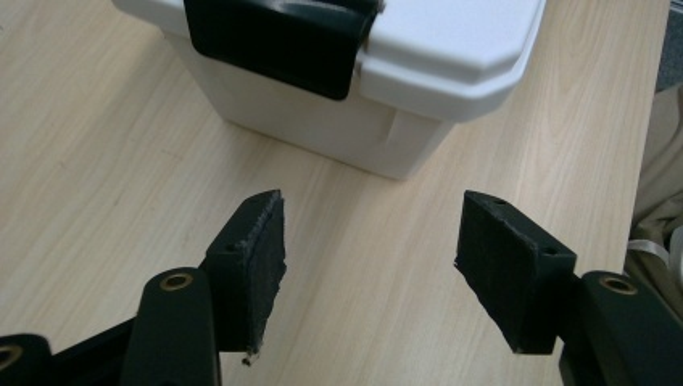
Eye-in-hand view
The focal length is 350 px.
(1) What is the distance between the camera and the box @ 387,89?
Solution: around 0.132 m
(2) quick q: the spot at pixel 229,317 farther from cam than the spot at pixel 364,184? Write 1 for yes and 0 for no.
Solution: 0
(3) Find the difference in distance from the camera, the spot at pixel 654,245 versus the spot at pixel 321,23.
Solution: around 0.234 m
(4) Can you tell how far the spot at pixel 517,95 is from the camera?
Solution: around 0.281 m
(5) Could you estimate how far the spot at pixel 658,47 is from the camera?
Solution: around 0.297 m
(6) the depth at the spot at pixel 567,344?
Solution: around 0.070 m
